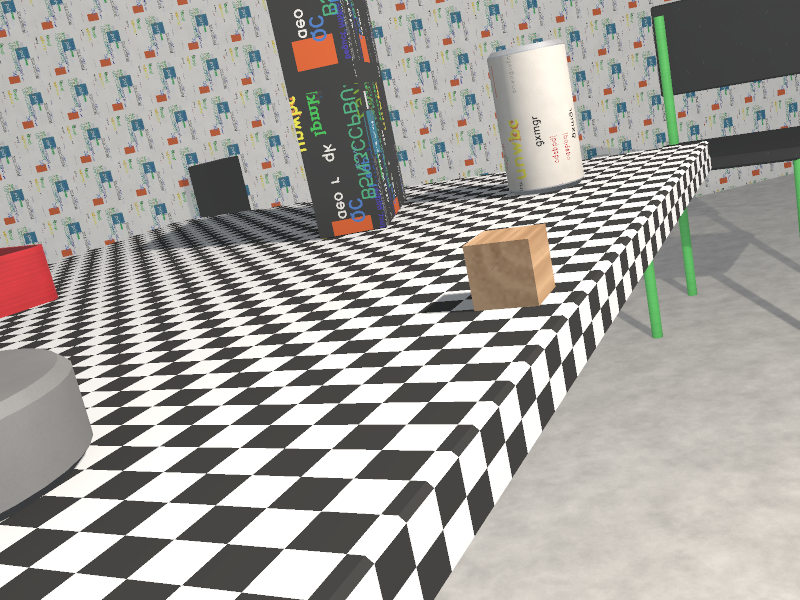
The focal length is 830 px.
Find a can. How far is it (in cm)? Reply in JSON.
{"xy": [536, 117], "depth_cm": 68.4}
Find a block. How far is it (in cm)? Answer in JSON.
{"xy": [509, 267], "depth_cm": 37.0}
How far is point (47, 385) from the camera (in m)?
0.278
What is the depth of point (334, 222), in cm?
69.5
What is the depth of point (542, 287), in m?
0.377
